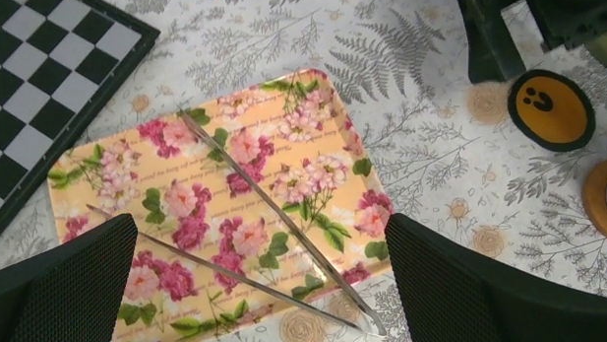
The axial distance from the jaws to the smiley coaster at pixel (549, 103) is 242 millimetres.
Measured from the fingertips, the floral tray at pixel (149, 174) is 289 millimetres away.
The Euclidean distance from the gripper fingertips to the smooth round wooden coaster at pixel (589, 200) is 385 millimetres.
